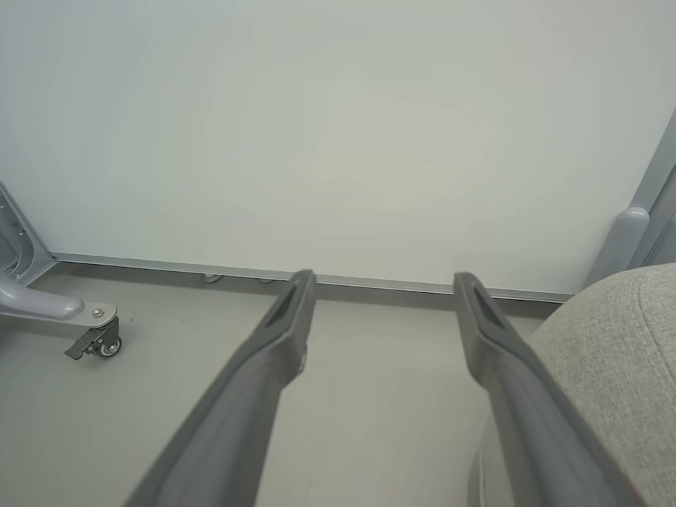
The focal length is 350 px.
1. Could you estimate how far the grey seat at (662, 339) is from the camera?
1. 0.32 m 2. 0.15 m
2.
2. what's the real distance the pale wall panel at (344, 140) to the grey seat at (662, 339)
1. 0.76 m 2. 0.36 m
2.
3. From where this photo was taken, how far away is the spot at pixel (85, 403)?
1. 0.51 m 2. 0.26 m
1.
4. Let me know the depth of the spot at pixel (36, 403).
1. 0.52 m 2. 1.14 m
1.
5. distance camera the pale wall panel at (344, 140)
1. 0.43 m 2. 0.74 m
1.
